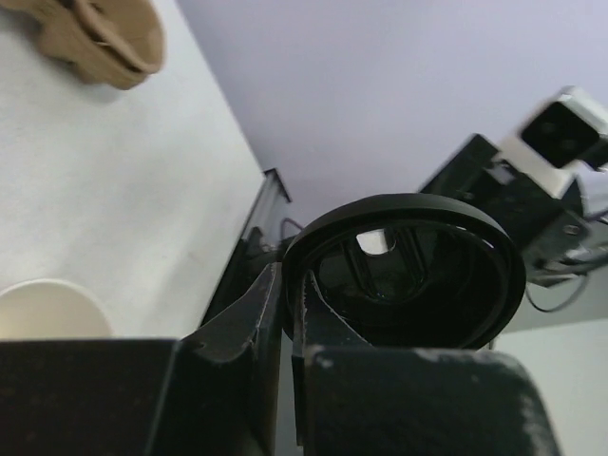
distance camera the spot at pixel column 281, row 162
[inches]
32.5 in.

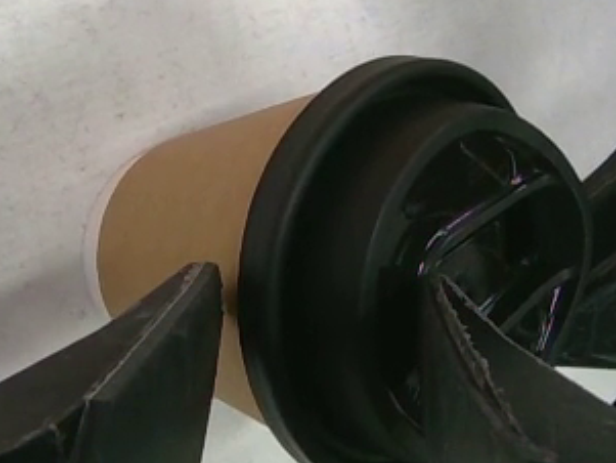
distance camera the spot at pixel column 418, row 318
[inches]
5.4 in.

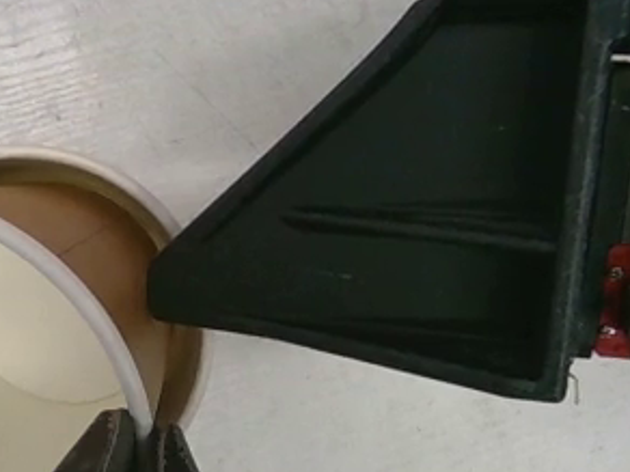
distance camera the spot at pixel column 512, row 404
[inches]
13.7 in.

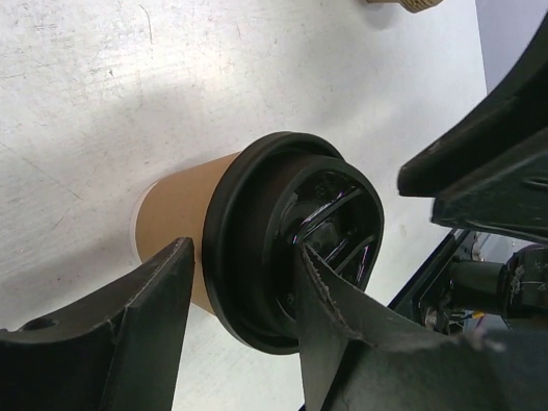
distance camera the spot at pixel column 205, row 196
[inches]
6.0 in.

